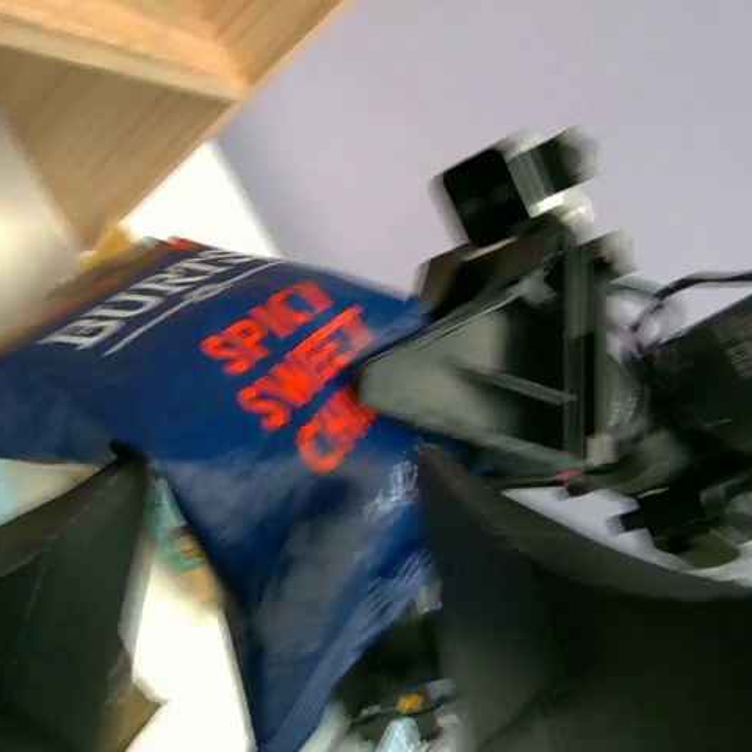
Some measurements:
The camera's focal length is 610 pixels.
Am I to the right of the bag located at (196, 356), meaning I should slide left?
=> Yes.
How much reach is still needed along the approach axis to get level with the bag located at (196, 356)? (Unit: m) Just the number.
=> 0.024
